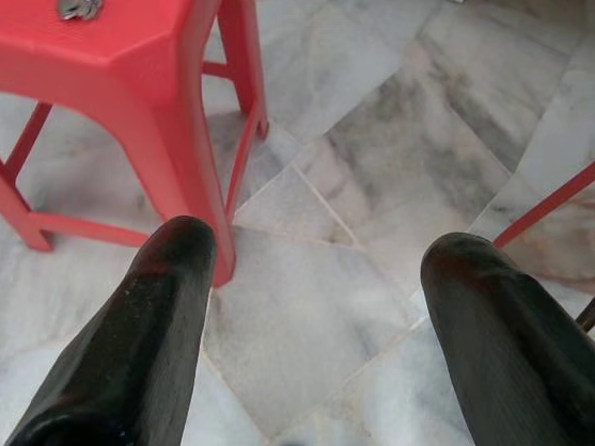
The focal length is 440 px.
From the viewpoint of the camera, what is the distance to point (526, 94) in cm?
88.2

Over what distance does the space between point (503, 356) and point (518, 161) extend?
0.863m

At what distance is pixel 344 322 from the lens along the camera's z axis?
0.683 m

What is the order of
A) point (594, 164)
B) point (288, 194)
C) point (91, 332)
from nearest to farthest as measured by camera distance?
point (91, 332), point (594, 164), point (288, 194)

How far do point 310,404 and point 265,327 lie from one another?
0.434 ft

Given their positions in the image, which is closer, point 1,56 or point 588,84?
point 1,56

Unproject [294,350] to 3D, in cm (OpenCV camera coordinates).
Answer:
(-0.6, 19.6, 66.0)

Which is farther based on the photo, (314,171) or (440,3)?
(440,3)

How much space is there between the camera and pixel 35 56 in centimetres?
28.7

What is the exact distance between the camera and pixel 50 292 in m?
0.654

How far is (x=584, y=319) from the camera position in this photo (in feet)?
1.903

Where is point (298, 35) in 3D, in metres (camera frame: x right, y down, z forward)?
(0.001, -0.386, 0.892)

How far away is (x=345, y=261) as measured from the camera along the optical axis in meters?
0.723

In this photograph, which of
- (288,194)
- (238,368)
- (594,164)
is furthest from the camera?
(288,194)

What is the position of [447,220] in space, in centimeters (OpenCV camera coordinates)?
(26.3, -0.5, 76.8)

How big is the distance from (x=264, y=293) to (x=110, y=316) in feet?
2.088

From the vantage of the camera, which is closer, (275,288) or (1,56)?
(1,56)

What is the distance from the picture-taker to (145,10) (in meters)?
0.308

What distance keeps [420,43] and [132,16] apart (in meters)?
0.747

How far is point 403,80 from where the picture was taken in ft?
2.862

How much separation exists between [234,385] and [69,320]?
268 mm

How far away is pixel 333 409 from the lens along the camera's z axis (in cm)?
63.1

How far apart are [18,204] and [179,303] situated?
0.602m
